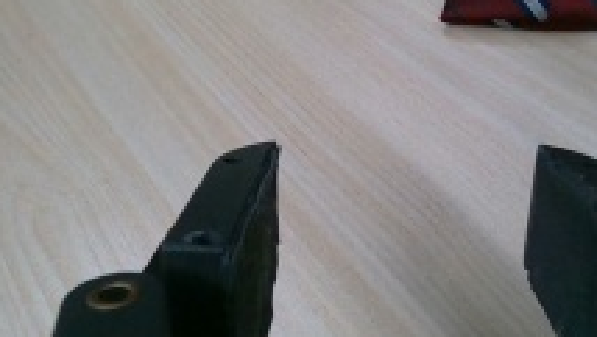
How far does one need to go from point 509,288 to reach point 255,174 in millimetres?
82

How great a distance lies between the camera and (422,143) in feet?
0.552

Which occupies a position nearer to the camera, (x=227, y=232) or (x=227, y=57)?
(x=227, y=232)

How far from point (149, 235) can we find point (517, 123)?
112mm

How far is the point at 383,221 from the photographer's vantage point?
163 mm

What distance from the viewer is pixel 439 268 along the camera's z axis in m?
0.153

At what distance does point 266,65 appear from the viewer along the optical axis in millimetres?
198

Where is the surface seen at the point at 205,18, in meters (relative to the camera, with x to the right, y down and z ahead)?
(-0.032, -0.053, 0.215)

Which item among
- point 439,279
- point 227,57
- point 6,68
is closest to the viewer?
point 439,279

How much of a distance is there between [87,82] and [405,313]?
0.462 ft

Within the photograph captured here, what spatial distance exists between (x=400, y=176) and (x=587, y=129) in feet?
0.167

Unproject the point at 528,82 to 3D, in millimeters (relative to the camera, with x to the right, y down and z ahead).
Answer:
(65, -24, 164)

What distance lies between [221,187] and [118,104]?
135 millimetres

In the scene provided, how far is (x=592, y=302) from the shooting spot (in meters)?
0.075

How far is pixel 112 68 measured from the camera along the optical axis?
0.722ft

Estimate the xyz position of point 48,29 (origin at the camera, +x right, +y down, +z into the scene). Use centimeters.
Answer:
(-9.6, -5.4, 24.1)

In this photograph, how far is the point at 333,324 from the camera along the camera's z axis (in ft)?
0.514

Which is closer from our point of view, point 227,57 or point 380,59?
point 380,59

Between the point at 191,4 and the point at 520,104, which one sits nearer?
the point at 520,104

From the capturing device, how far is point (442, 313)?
0.487 feet

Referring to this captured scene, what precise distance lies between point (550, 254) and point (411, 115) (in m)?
0.089

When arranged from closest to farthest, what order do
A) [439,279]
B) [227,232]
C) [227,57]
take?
[227,232]
[439,279]
[227,57]

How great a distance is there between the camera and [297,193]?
0.175m
